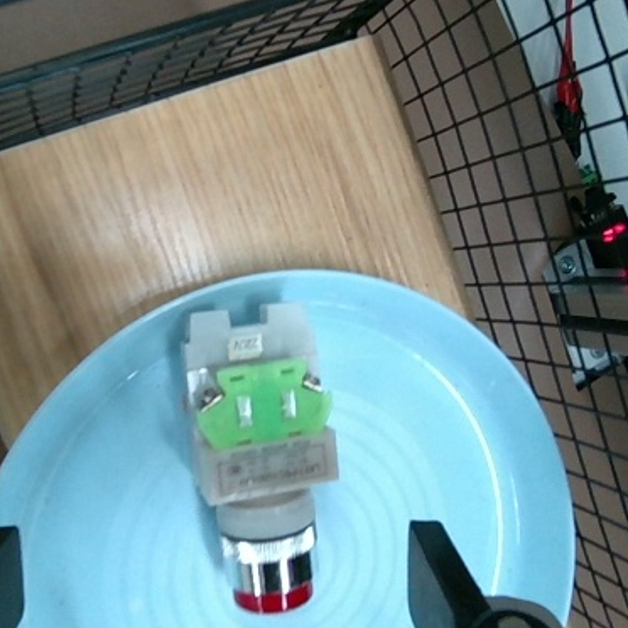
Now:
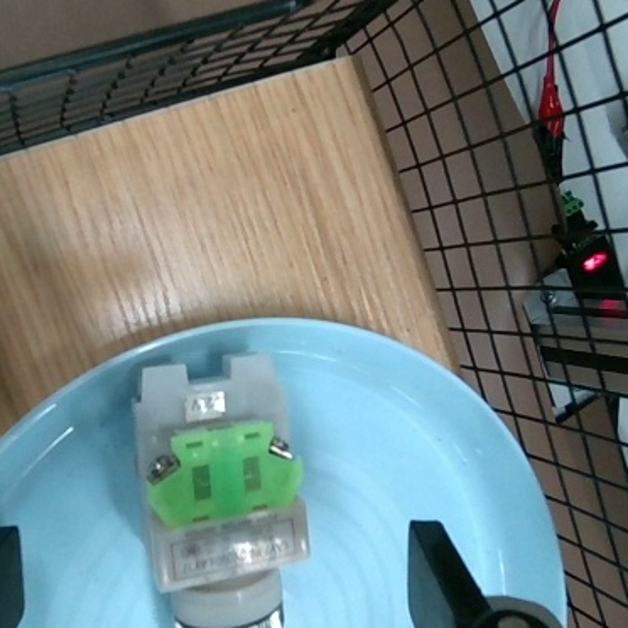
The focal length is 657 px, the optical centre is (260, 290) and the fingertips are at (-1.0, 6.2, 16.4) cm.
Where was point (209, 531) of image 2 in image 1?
[251, 453]
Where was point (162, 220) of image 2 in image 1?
[203, 186]
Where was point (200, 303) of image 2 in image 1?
[237, 260]
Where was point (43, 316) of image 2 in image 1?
[100, 271]
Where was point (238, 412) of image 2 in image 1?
[274, 352]
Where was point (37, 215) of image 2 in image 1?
[95, 183]
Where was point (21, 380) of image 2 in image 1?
[82, 327]
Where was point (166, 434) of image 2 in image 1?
[212, 370]
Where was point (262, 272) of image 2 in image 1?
[293, 232]
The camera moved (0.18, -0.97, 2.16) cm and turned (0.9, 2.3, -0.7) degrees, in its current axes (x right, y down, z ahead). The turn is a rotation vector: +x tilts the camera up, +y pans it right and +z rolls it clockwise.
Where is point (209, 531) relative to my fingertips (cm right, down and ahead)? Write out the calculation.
In image 1: (251, 453)
Lens distortion: small
With the camera's turn undone = (251, 453) rotated by (-0.9, -2.3, 0.7) degrees = (222, 464)
Disparity in y = 464 - 531 = -67 px
Pixels from centre = 464 - 290 = 174 px
Depth = (focal length × move down - pixels from centre × move ahead) / disparity = (657 × (-0.97) - 174 × 2.16) / (-67) = (-637.29 - 375.84) / (-67) = -1013.13 / (-67) = 15.1 cm
Right of the camera = (x - centre x) × depth / focal length = (209 - 260) × 15.1 / 657 = -1.2 cm
Down from the camera = (y - centre y) × depth / focal length = (531 - 290) × 15.1 / 657 = 5.5 cm
Offset = (right, down, depth) - fingertips = (-1.2, 5.5, 15.1) - (-1.0, 6.2, 16.4) = (-0.2, -0.7, -1.3) cm
If I closed now, would that point be between the fingertips? yes
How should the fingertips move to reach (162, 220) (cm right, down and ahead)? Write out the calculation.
In image 1: (203, 186)
Lens distortion: small
With the camera's turn undone = (203, 186) rotated by (-0.9, -2.3, 0.7) degrees = (178, 195)
Disparity in y = 195 - 220 = -25 px
Pixels from centre = 195 - 290 = -95 px
Depth = (focal length × move down - pixels from centre × move ahead) / disparity = (657 × (-0.97) - (-95) × 2.16) / (-25) = (-637.29 - (-205.2)) / (-25) = -432.09 / (-25) = 17.3 cm
Right of the camera = (x - centre x) × depth / focal length = (162 - 260) × 17.3 / 657 = -2.6 cm
Down from the camera = (y - centre y) × depth / focal length = (220 - 290) × 17.3 / 657 = -1.8 cm
Offset = (right, down, depth) - fingertips = (-2.6, -1.8, 17.3) - (-1.0, 6.2, 16.4) = (-1.6, -8.0, 0.9) cm
If I closed now, would that point be between the fingertips? no
